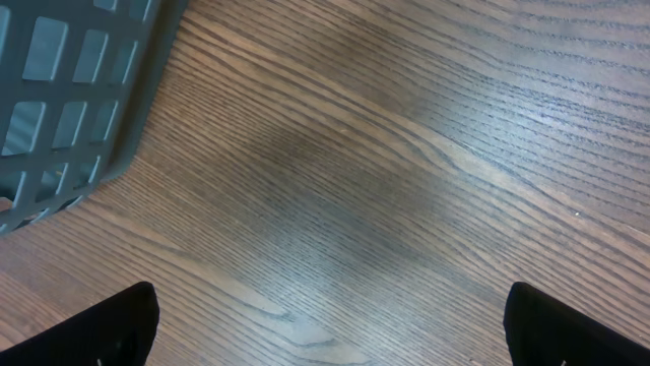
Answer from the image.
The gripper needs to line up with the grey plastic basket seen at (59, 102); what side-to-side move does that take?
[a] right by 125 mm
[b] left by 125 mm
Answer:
[b] left by 125 mm
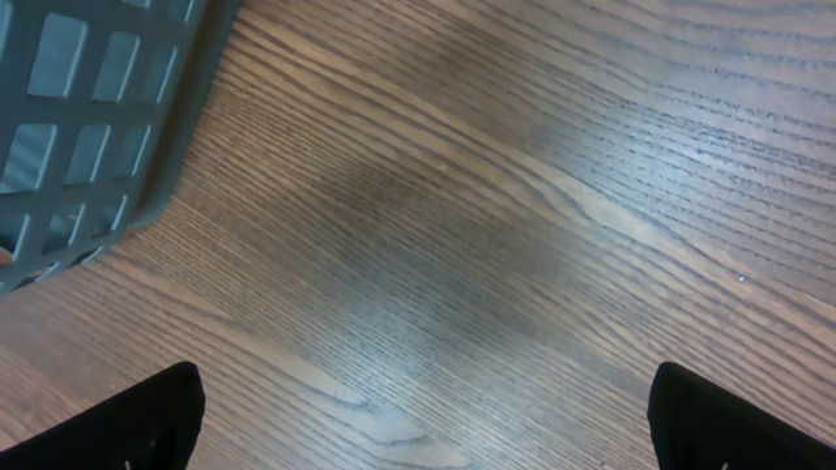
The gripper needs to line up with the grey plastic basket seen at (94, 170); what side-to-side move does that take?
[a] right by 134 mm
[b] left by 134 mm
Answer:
[b] left by 134 mm
